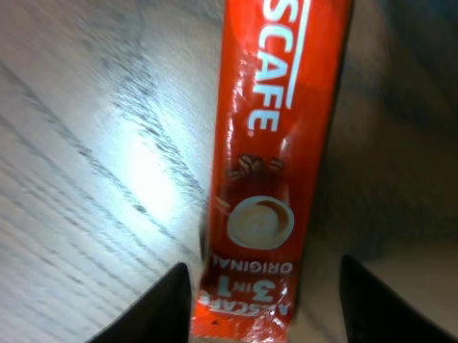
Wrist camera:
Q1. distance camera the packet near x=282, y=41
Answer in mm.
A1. ~73 mm.

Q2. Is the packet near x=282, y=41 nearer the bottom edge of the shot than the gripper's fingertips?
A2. No.

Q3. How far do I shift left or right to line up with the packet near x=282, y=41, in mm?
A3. Right 6 mm.

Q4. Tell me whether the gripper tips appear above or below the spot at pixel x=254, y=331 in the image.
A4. Above.

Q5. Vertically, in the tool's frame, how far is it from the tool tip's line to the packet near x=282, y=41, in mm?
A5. Up 68 mm.

